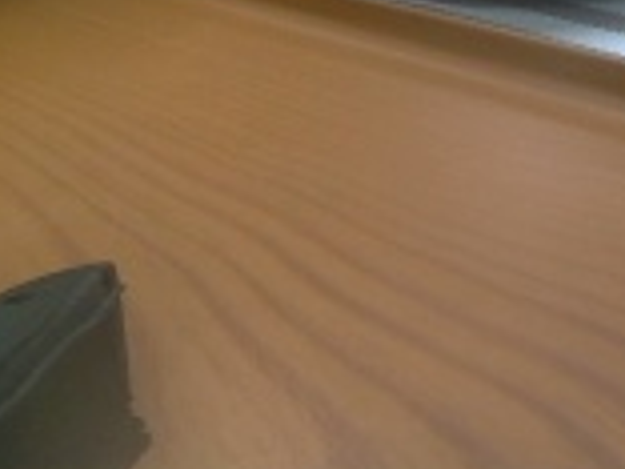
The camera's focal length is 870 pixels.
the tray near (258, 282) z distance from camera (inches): 8.0
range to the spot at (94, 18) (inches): 13.1
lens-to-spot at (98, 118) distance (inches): 10.8
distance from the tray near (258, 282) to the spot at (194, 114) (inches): 3.2
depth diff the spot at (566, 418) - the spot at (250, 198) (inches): -2.9
